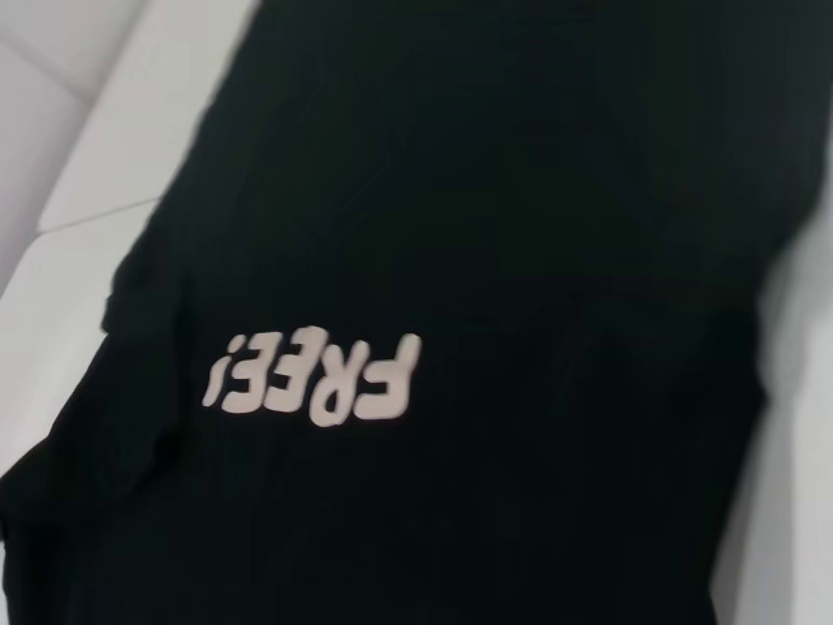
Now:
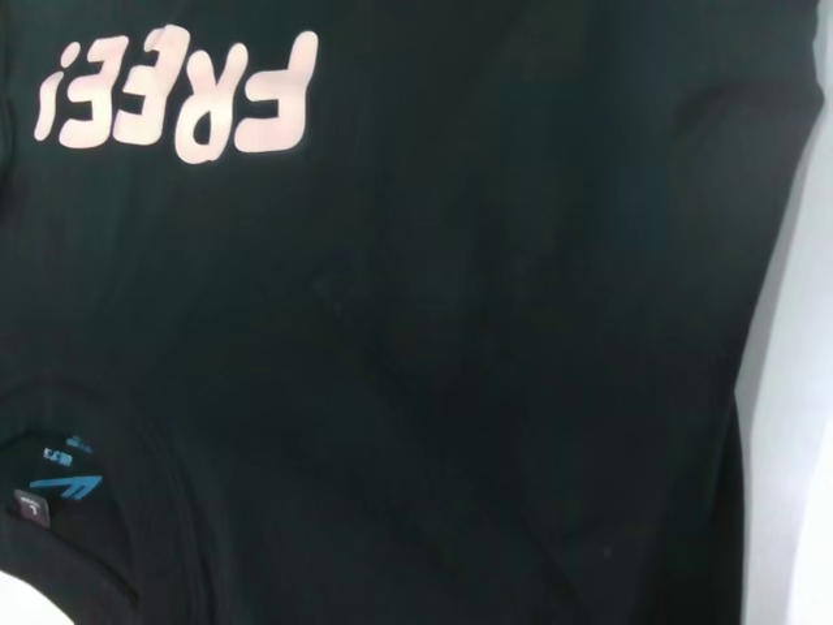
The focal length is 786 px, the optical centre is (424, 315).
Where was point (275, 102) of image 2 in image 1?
[385, 383]
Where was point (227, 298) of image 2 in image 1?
[342, 532]
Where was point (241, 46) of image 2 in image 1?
[363, 342]
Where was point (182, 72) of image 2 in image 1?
[319, 360]
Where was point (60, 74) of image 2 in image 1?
[228, 358]
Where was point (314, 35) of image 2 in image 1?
[416, 337]
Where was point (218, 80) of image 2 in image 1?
[345, 366]
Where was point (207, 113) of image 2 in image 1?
[335, 390]
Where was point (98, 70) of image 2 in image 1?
[256, 356]
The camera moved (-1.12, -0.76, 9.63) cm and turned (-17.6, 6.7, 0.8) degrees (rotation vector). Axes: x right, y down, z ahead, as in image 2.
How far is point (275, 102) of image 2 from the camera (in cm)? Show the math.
Same point in image 1: (385, 383)
Lens distortion: small
With the camera's turn undone = (385, 383) rotated by (17.6, -6.7, -0.8) degrees = (289, 139)
Disparity in y = 139 - 102 = 37 px
Pixels from centre = 139 - 315 = -176 px
Depth = (focal length × move down - pixels from centre × move ahead) / disparity = (786 × (-0.76) - (-176) × 9.63) / 37 = (-597.36 - (-1694.88)) / 37 = 1097.52 / 37 = 29.7 cm
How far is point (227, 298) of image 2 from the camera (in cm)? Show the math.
Same point in image 1: (342, 532)
Lens distortion: small
With the camera's turn undone = (342, 532) rotated by (17.6, -6.7, -0.8) degrees = (253, 288)
Disparity in x = 253 - 227 = 26 px
Pixels from centre = 253 - 424 = -171 px
Depth = (focal length × move right - pixels from centre × move ahead) / disparity = (786 × (-1.12) - (-171) × 9.63) / 26 = (-880.32 - (-1646.73)) / 26 = 766.41 / 26 = 29.5 cm
